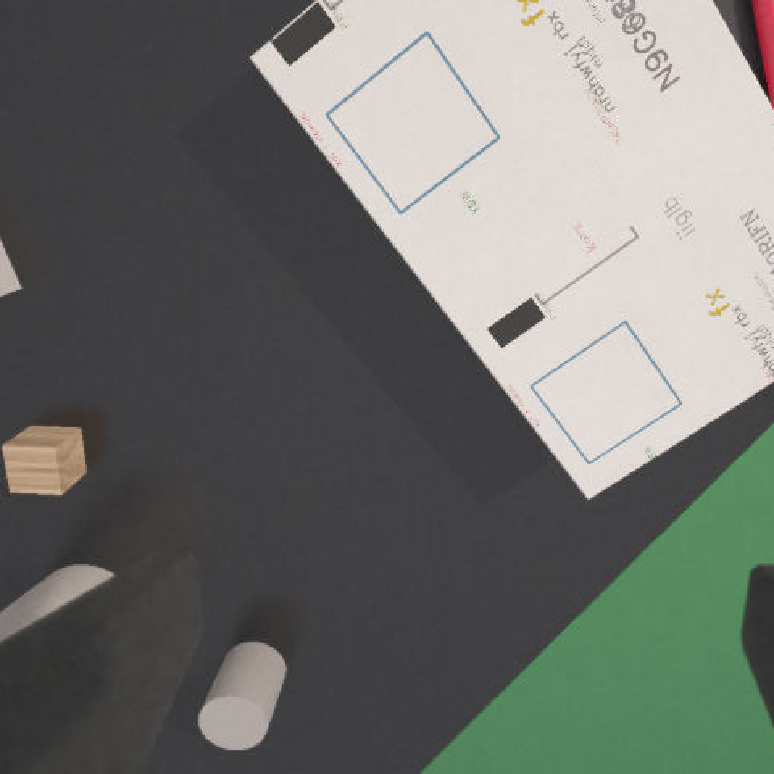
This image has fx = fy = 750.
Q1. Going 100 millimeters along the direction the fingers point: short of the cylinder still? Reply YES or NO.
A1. YES

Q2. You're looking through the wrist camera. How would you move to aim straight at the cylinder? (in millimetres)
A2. left 127 millimeters and down 230 millimeters

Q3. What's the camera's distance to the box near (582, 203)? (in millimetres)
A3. around 295 millimeters

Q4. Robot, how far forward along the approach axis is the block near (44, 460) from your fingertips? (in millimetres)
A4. around 267 millimeters

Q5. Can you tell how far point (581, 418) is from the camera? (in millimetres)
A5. around 326 millimeters

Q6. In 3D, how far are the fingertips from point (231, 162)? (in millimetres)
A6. around 315 millimeters

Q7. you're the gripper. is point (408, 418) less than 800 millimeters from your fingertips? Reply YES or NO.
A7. YES

